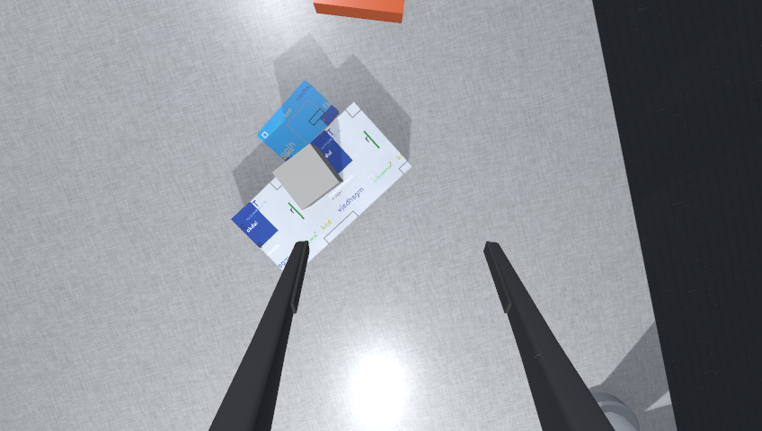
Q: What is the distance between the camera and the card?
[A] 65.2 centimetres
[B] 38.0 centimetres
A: B
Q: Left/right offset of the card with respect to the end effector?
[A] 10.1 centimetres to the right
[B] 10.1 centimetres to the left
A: B
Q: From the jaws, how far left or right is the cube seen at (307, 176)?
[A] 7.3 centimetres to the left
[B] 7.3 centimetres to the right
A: A
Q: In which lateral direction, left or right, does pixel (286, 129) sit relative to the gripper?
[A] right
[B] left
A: B
